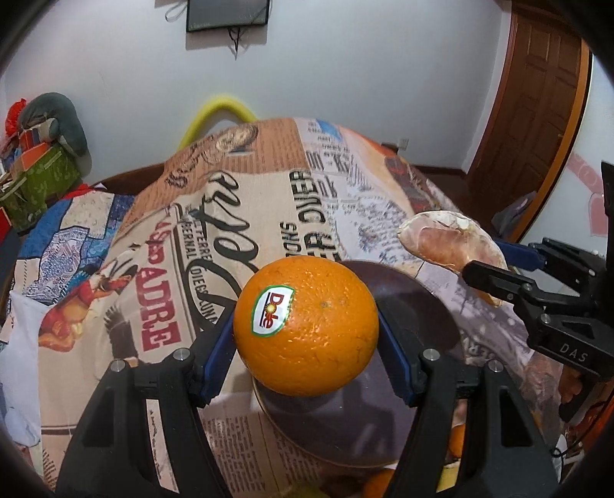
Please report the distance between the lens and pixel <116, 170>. Approximately 1038 millimetres.
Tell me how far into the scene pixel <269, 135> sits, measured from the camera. Approximately 448 millimetres.
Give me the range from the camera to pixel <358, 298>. Approximately 92 millimetres.
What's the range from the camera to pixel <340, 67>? Approximately 1045 millimetres.
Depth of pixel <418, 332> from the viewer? Approximately 200 millimetres.
